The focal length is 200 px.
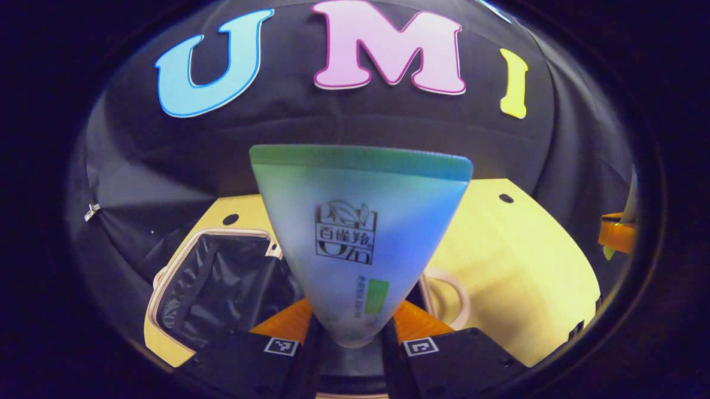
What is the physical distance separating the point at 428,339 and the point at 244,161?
53.9 cm

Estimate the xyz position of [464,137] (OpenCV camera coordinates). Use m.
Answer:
(0.294, -0.191, 0.432)

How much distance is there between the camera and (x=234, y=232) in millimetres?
332

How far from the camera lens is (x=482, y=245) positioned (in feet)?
1.138

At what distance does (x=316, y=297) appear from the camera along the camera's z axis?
70mm

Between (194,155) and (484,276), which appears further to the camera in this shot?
(194,155)

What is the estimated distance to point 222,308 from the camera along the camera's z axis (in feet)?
0.634

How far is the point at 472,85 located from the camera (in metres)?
0.321

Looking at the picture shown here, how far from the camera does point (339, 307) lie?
0.224 feet

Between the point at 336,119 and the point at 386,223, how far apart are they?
407mm

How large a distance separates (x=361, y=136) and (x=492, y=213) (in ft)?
1.387

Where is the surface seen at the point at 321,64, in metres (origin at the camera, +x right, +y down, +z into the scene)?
(-0.067, -0.312, 0.291)

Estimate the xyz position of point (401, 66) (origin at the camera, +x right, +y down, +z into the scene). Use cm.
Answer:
(10.1, -32.5, 30.8)

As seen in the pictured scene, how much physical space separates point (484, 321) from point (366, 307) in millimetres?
296

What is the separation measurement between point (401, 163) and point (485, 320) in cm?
34.1

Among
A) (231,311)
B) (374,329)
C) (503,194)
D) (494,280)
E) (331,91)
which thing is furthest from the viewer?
(503,194)

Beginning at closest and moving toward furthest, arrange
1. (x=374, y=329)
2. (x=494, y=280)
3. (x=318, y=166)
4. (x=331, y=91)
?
(x=318, y=166), (x=374, y=329), (x=494, y=280), (x=331, y=91)

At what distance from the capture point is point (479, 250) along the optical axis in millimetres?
335

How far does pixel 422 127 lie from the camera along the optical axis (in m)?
0.419

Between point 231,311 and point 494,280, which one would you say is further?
point 494,280

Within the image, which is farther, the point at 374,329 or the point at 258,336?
the point at 374,329

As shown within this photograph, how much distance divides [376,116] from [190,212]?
70.0cm

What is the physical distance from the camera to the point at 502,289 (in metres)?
0.233
